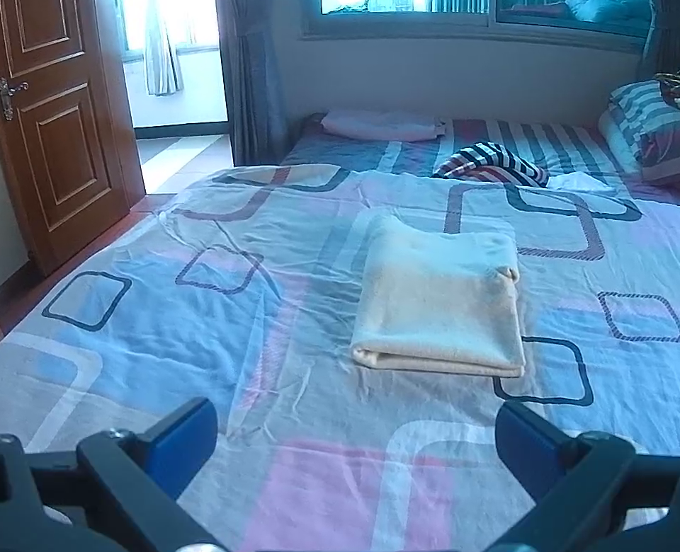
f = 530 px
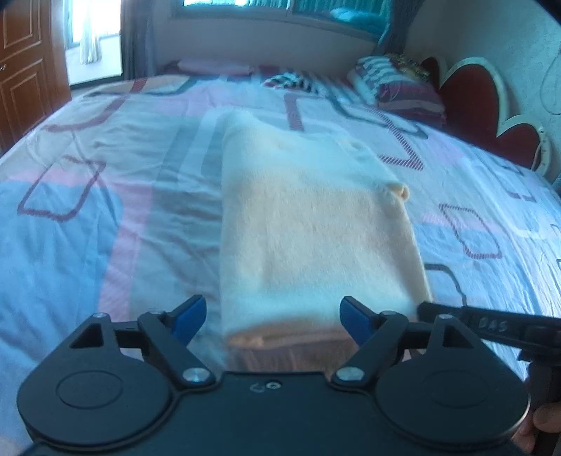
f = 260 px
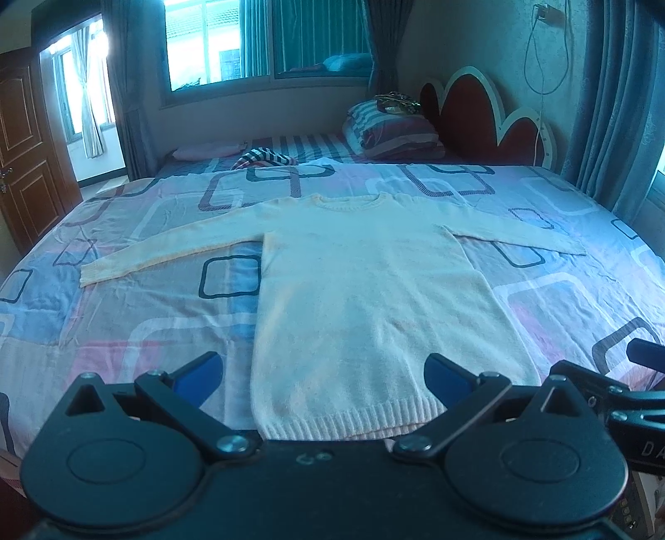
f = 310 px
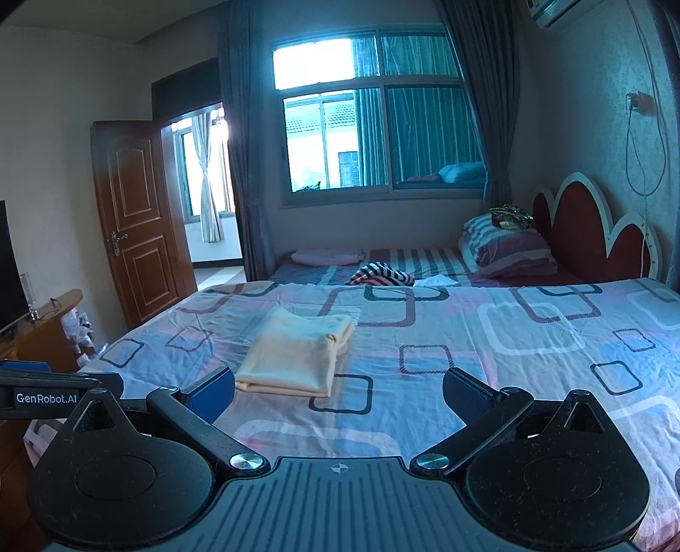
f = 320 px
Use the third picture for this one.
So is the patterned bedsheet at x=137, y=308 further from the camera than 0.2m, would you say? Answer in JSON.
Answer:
{"value": true}
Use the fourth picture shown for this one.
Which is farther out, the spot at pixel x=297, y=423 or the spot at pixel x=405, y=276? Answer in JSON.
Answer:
{"value": "spot at pixel x=405, y=276"}
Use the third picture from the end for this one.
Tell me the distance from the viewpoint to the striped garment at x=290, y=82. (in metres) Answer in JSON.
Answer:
{"value_m": 0.91}
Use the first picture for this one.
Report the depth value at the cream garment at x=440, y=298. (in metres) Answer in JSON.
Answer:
{"value_m": 0.60}
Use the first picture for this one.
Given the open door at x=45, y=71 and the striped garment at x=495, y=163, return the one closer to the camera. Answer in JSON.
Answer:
{"value": "striped garment"}
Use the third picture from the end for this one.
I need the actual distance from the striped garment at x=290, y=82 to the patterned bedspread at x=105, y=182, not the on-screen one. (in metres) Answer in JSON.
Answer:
{"value_m": 0.91}
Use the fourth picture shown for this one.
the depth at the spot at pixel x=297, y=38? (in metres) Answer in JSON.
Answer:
{"value_m": 1.98}
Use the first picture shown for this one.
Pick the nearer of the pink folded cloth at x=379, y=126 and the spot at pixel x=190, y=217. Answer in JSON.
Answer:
{"value": "spot at pixel x=190, y=217"}
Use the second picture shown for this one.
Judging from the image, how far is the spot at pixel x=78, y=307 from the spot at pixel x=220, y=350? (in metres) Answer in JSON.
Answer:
{"value_m": 0.12}
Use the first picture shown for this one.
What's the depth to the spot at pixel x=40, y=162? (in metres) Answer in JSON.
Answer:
{"value_m": 2.25}
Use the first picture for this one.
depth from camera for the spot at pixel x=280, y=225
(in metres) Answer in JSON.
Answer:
{"value_m": 0.84}
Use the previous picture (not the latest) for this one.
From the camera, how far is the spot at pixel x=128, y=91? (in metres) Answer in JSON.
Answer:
{"value_m": 1.59}
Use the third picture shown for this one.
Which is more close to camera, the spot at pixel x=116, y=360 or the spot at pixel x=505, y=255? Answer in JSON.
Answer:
{"value": "spot at pixel x=116, y=360"}
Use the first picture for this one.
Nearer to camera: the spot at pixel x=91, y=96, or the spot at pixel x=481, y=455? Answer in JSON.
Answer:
{"value": "spot at pixel x=481, y=455"}
